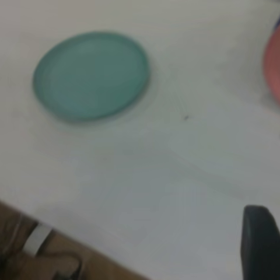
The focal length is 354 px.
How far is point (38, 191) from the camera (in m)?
0.529
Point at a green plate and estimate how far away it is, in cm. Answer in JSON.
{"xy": [91, 76], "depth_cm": 63.9}
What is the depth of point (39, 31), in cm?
72.9
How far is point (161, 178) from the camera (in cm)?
51.7
